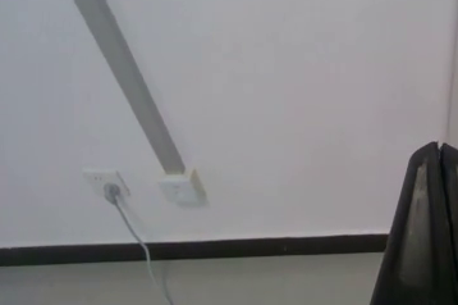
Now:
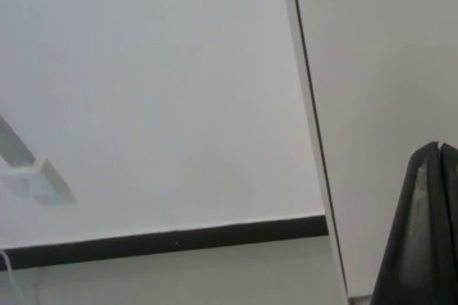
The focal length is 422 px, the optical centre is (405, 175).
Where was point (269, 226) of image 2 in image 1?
[373, 238]
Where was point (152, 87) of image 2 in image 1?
[302, 112]
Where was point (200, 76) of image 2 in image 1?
[345, 104]
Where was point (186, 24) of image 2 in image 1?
[345, 60]
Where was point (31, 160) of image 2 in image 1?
[182, 169]
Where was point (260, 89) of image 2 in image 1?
[395, 117]
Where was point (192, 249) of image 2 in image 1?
[300, 254]
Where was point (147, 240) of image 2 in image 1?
[263, 243]
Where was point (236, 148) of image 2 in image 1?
[360, 167]
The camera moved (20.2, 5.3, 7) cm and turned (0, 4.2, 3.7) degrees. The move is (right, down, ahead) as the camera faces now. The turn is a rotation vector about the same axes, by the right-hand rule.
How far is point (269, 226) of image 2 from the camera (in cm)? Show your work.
Match in image 1: (373, 238)
Lens distortion: small
Without the rotation = (373, 238) rotated by (0, -4.2, -3.7) degrees = (346, 241)
Disparity in x = 346 - 269 = 77 px
Pixels from centre = 346 - 405 = -59 px
Depth = (focal length · move right - pixels from centre · move ahead) / disparity = (422 · 20.2 - (-59) · 7) / 77 = (8524.4 - (-413)) / 77 = 8937.4 / 77 = 116.1 cm
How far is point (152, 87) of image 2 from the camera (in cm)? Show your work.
Match in image 1: (302, 112)
Lens distortion: small
Without the rotation = (302, 112) rotated by (0, -4.2, -3.7) degrees = (265, 119)
Disparity in x = 265 - 152 = 113 px
Pixels from centre = 265 - 405 = -140 px
Depth = (focal length · move right - pixels from centre · move ahead) / disparity = (422 · 20.2 - (-140) · 7) / 113 = (8524.4 - (-980)) / 113 = 9504.4 / 113 = 84.1 cm
